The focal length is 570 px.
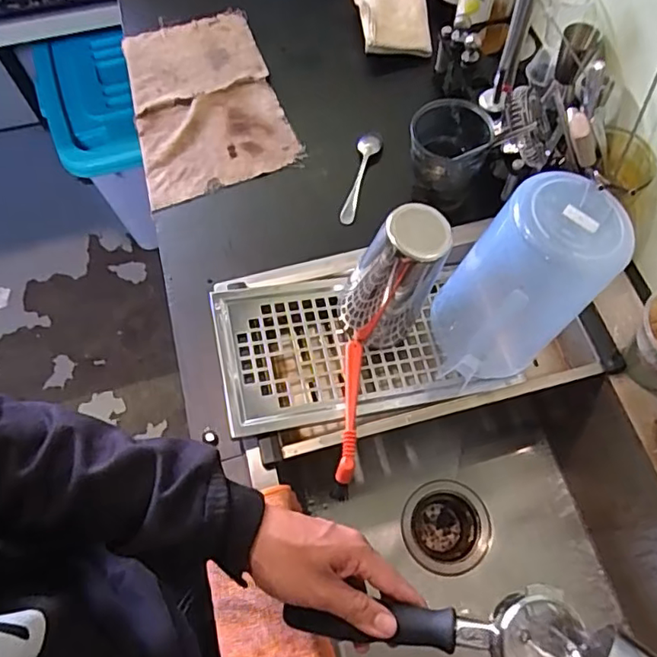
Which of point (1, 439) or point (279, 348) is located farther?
point (279, 348)

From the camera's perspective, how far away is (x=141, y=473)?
1.328ft

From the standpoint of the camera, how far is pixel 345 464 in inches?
21.09

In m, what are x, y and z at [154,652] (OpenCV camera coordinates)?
(-0.132, 0.247, 0.450)

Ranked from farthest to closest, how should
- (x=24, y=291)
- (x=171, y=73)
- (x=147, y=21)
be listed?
(x=24, y=291) → (x=147, y=21) → (x=171, y=73)

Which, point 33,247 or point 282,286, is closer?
point 282,286

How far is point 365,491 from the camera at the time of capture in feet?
2.419

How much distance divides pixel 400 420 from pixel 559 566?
12.90 inches

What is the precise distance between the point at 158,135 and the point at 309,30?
0.265m

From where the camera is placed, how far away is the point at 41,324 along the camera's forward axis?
5.296 ft

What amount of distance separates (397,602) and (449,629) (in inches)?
1.65

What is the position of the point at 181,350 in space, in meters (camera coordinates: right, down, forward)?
(-0.169, 0.025, 0.667)

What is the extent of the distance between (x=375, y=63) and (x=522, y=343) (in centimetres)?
45.4

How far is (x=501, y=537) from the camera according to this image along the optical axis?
2.419 ft

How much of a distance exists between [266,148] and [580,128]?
0.390 metres

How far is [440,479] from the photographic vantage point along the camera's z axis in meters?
0.746

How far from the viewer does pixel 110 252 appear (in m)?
1.717

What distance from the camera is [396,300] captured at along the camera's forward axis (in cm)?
59.7

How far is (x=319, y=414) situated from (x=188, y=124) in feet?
1.370

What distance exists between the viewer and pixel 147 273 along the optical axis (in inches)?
66.55

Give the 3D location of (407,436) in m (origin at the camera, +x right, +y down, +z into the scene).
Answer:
(0.108, 0.146, 0.771)

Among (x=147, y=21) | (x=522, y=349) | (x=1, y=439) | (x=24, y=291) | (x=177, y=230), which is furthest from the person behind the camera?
(x=24, y=291)

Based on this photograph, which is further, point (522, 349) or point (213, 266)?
point (213, 266)
